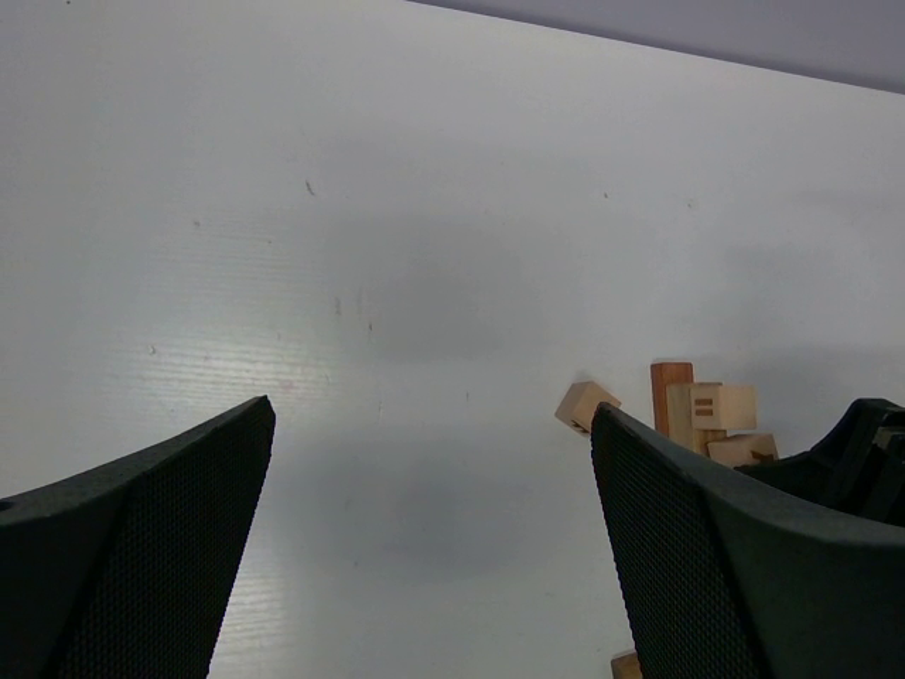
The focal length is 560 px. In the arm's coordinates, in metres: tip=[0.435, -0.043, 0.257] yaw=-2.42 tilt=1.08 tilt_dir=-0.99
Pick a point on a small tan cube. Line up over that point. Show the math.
Small tan cube: at (721, 406)
Where the gripper would land: (355, 429)
Gap right in the image ≈ 0.239 m
Gap up in the image ≈ 0.017 m
Image right, in the arm's axes = (cos(yaw), sin(yaw)) = (cos(-2.42), sin(-2.42)) = (-0.751, -0.661)
Image up, in the arm's axes = (-sin(yaw), cos(yaw)) = (0.661, -0.751)
Move = gap right · image right + gap up · image up = 0.239 · (-0.751, -0.661) + 0.017 · (0.661, -0.751) = (-0.168, -0.171) m
New position = tip + move = (0.435, -0.043) + (-0.168, -0.171) = (0.267, -0.214) m
Length of the move = √((-0.168)² + (-0.171)²) = 0.240 m
Lined up before the move (within 0.02 m)? 0.240 ≥ 0.02, so no
